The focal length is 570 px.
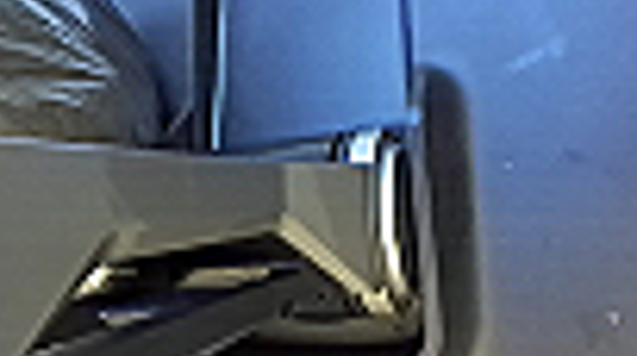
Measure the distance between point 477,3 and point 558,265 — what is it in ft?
0.620

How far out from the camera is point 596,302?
13.90 inches

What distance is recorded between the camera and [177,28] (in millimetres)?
479

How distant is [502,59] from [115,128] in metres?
0.258

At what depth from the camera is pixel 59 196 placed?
5.88 inches

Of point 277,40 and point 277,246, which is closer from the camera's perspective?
point 277,246

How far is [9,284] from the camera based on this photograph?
0.135m

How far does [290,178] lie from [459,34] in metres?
0.203

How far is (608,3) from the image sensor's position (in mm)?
376

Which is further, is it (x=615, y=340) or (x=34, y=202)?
(x=615, y=340)

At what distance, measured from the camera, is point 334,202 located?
0.978ft

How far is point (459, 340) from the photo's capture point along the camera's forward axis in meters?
0.375

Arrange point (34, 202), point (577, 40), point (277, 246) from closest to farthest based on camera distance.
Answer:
point (34, 202)
point (277, 246)
point (577, 40)

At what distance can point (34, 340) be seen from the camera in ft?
0.461

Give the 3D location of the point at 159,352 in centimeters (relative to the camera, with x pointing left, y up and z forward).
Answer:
(5.3, -5.9, 18.7)

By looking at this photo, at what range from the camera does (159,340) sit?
0.620 ft

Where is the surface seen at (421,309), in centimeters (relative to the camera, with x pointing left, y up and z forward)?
(-6.5, -8.3, 35.5)

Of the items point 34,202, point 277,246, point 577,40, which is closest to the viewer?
point 34,202

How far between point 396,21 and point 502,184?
141 mm

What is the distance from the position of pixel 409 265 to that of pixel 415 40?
0.551ft

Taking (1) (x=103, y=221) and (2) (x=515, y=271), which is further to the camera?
(2) (x=515, y=271)

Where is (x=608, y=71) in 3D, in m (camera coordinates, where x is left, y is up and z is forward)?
(-0.189, 0.069, 0.370)

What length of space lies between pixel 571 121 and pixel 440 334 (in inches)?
6.44
